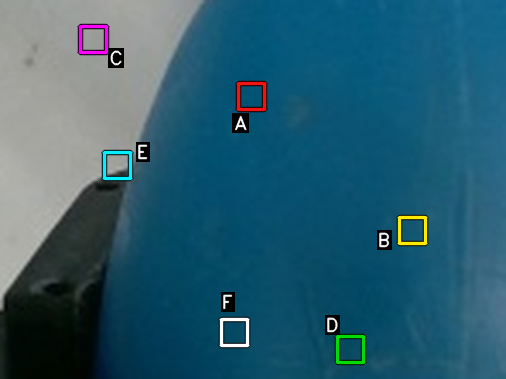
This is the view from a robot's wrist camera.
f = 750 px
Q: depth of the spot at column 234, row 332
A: 2.7 inches
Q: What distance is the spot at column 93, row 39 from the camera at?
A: 8.5 inches
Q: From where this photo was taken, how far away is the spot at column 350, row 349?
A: 2.5 inches
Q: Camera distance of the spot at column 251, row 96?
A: 3.0 inches
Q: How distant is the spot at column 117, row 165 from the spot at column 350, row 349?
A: 6.7 inches
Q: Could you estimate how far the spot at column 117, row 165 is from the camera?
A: 8.9 inches
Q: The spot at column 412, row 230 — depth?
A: 2.7 inches
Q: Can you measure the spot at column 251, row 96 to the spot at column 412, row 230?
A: 0.8 inches
